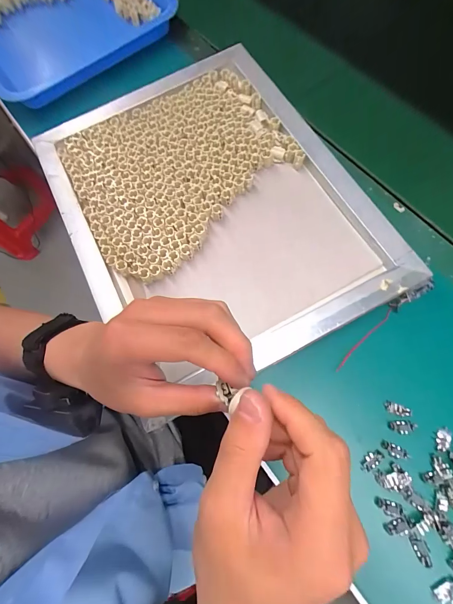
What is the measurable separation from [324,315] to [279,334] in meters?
0.055

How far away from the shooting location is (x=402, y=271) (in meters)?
0.336

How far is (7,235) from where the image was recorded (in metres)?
1.164

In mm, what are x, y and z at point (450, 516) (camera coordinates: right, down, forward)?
(215, 206, 277)

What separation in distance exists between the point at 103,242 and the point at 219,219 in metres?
0.156

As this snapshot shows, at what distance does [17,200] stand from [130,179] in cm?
136.0

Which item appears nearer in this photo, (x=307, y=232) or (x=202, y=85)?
(x=307, y=232)

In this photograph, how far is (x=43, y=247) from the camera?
1291 mm

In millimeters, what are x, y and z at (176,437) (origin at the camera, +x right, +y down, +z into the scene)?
(-73, 201, 429)

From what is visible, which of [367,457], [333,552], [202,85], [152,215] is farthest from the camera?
[202,85]

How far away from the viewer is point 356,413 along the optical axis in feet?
1.024

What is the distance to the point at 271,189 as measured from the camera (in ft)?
1.355

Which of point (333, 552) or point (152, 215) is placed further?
point (152, 215)

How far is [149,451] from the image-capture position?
0.414 meters

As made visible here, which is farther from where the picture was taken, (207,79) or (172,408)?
(207,79)

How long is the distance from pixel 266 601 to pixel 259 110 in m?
0.525

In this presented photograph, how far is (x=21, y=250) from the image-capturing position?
123.9 cm

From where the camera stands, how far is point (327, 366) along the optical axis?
0.322m

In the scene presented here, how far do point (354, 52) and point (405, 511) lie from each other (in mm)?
1006

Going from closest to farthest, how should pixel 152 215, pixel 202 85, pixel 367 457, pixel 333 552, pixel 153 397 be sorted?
pixel 333 552 < pixel 153 397 < pixel 367 457 < pixel 152 215 < pixel 202 85

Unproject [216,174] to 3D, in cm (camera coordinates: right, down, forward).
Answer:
(-1.4, -17.5, 39.9)

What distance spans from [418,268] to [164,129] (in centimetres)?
39.6

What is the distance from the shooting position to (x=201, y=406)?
18.4 cm
